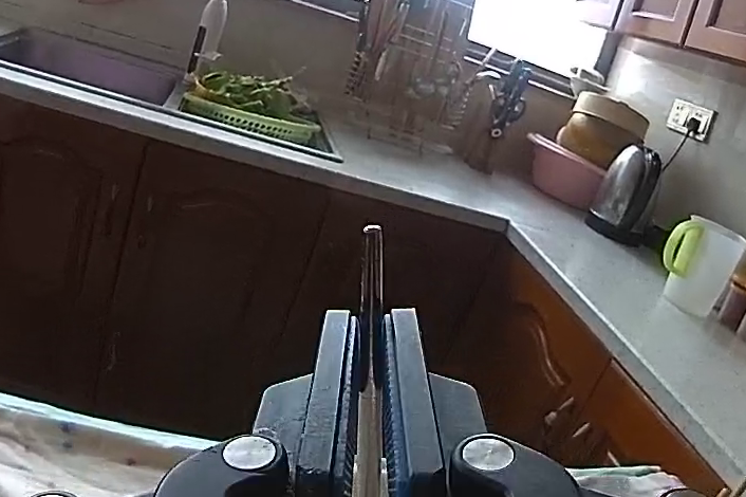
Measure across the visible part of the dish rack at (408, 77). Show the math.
True size ≈ 28.1 cm
Edge pixels: (359, 49), (469, 79)
Size in the image = √((469 − 359)² + (79 − 49)²) = 114 px
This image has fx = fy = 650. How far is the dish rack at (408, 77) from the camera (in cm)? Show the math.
Distance from the camera = focal length × true size / size in the image = 650 × 28.1 / 114 = 160.2 cm
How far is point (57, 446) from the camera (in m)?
0.408
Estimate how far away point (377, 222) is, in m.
1.240
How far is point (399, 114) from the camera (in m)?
1.604
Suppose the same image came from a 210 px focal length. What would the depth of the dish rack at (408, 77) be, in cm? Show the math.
Distance from the camera = focal length × true size / size in the image = 210 × 28.1 / 114 = 51.8 cm
